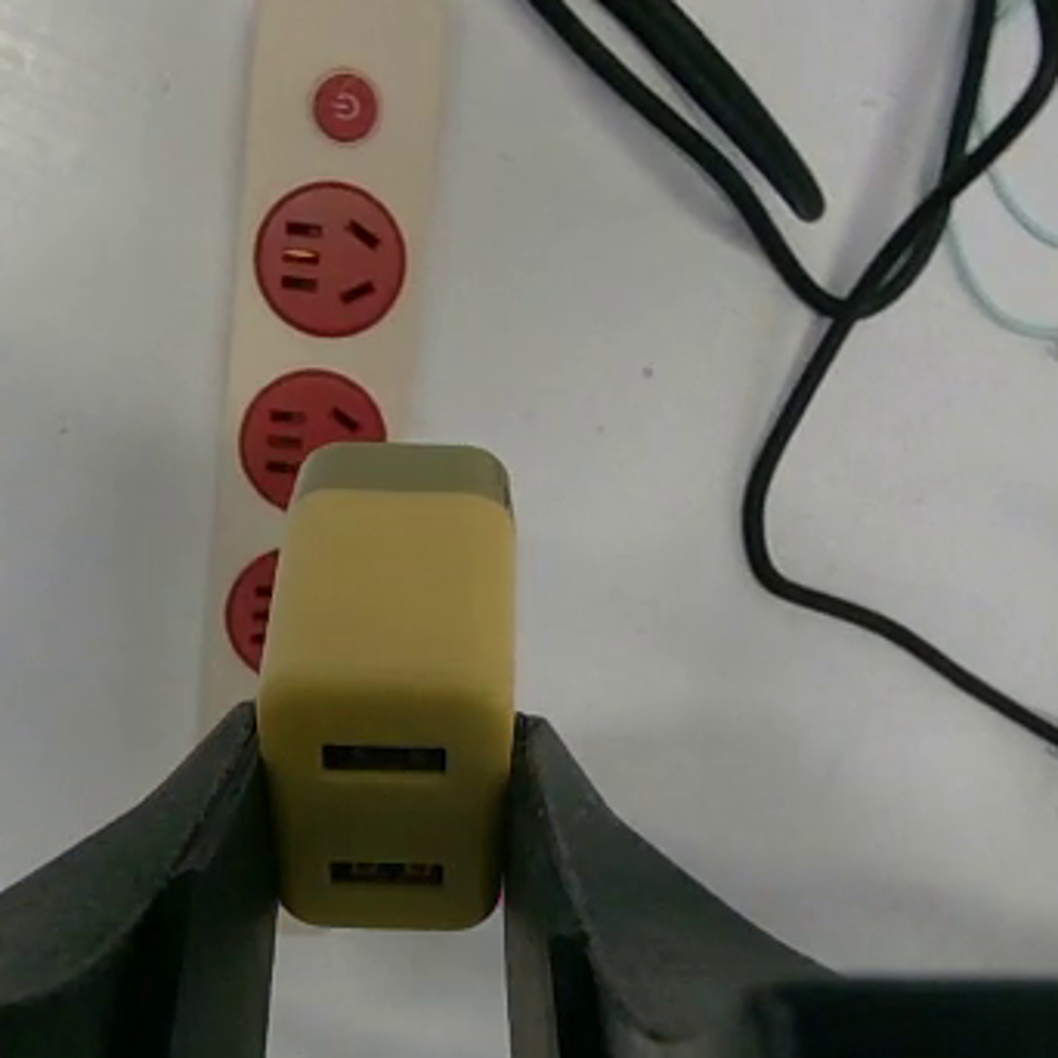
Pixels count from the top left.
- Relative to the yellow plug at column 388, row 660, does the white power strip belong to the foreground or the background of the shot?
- the background
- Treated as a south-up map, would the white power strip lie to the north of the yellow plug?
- no
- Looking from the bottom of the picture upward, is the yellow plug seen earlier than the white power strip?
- yes
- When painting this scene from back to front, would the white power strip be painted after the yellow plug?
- no
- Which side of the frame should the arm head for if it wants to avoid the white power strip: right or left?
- right
